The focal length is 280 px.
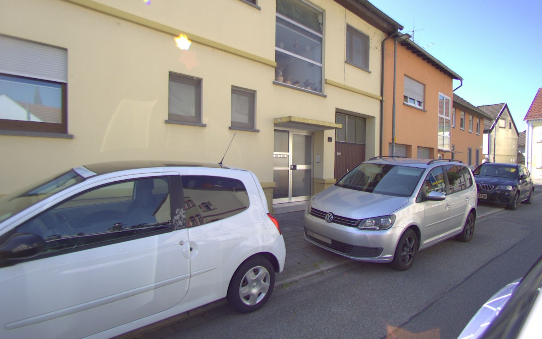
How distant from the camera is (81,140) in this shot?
4764mm

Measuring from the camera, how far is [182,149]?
19.5 ft

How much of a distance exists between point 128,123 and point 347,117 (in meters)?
9.41

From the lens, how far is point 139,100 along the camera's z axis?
210 inches

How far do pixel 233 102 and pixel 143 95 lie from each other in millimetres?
2115

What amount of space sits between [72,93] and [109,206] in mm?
2643

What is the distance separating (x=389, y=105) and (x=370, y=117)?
1300mm

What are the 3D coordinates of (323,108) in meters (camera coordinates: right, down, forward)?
(1.81, -1.78, 8.94)

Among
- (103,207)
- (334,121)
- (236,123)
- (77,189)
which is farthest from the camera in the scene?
(334,121)

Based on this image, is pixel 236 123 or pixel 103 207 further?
pixel 236 123

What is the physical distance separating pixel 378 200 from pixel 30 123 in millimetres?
5529

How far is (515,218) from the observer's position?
8411 mm

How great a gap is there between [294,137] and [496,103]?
1846 inches

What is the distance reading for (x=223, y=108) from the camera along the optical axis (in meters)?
6.56

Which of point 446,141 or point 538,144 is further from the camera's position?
point 538,144

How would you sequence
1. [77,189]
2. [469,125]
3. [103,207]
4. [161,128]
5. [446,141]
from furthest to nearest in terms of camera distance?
1. [469,125]
2. [446,141]
3. [161,128]
4. [103,207]
5. [77,189]

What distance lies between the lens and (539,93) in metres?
37.0

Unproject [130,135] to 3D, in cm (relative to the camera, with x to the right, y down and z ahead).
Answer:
(-257, -56, 527)

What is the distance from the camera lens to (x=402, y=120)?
497 inches

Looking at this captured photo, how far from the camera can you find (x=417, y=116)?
13.7 m

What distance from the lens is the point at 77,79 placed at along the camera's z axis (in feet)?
15.4

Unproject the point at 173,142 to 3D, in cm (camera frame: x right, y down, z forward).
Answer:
(-194, -48, 582)
